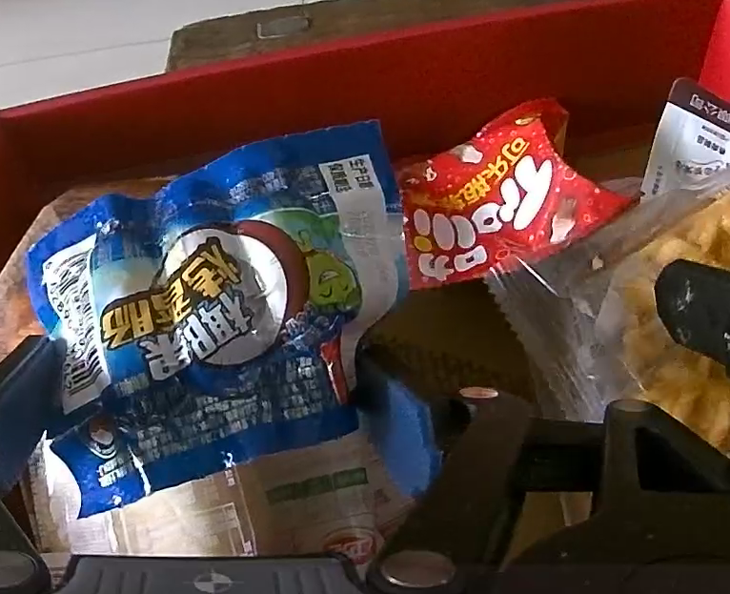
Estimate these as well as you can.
### depth from camera for the spot at pixel (174, 95)
In inches, please. Return JSON.
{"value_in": 8.8}

### What is the distance between the camera and the spot at pixel (465, 322), in inches? Return JSON.
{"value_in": 9.4}

### The spot at pixel (633, 161) is it farther from camera than the spot at pixel (232, 552)? Return JSON.
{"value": true}

### Calculate the distance from the spot at pixel (65, 333) to the spot at pixel (275, 118). In inches, please. Return JSON.
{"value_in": 5.2}

### What is the distance between the camera and the spot at pixel (109, 26), in inches? Return JSON.
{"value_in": 29.1}

### Distance of the spot at pixel (65, 333) from the lens, in inches? Return JSON.
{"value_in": 5.1}

